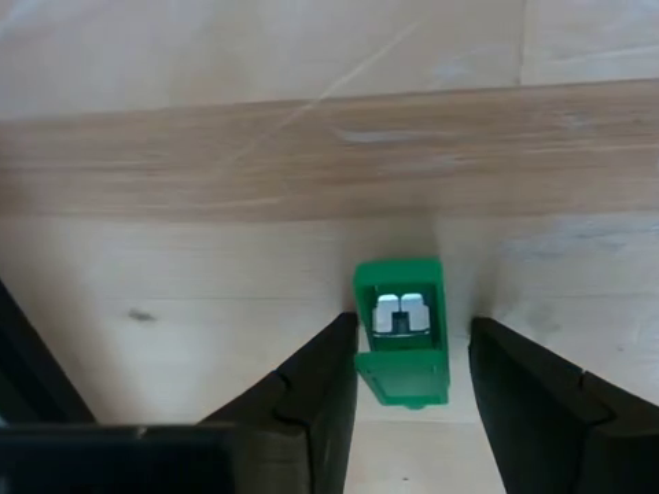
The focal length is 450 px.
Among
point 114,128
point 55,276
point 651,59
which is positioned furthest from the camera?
point 55,276

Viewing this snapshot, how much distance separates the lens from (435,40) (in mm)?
63

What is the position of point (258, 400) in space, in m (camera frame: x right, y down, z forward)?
(-0.010, 0.023, 0.067)

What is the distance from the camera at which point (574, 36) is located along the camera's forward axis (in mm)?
59

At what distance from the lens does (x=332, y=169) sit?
7.5cm

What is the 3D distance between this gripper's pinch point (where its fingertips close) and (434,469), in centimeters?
5.1

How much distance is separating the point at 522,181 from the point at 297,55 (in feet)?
0.14

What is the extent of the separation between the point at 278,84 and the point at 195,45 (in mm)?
14

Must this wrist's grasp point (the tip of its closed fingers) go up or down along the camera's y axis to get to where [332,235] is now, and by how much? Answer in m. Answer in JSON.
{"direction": "up", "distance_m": 0.023}

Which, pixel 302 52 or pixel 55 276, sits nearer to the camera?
pixel 302 52

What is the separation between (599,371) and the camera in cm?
9.4

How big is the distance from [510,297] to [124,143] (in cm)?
7.8

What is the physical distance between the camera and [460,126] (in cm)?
6.8

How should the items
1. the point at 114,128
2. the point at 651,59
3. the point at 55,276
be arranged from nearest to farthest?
the point at 651,59
the point at 114,128
the point at 55,276

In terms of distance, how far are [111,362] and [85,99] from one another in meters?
0.07

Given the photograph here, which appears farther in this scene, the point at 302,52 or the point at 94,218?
the point at 94,218

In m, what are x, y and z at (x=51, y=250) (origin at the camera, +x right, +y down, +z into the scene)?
(-0.057, 0.001, 0.097)

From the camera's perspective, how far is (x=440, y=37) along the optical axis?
0.06m

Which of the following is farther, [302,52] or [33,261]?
[33,261]

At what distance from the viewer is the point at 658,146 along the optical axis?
65 millimetres

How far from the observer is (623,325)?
0.09 metres

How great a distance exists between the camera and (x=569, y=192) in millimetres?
72

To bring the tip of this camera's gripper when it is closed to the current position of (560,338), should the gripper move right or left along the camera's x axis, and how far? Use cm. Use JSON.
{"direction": "right", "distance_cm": 3.0}

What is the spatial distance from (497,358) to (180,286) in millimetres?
67

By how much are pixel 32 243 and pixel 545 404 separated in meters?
0.10

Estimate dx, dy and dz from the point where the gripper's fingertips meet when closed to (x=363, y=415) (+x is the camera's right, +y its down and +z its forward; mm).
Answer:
(-11, 23, 7)

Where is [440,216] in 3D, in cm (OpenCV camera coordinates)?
(2.0, -0.6, 7.9)
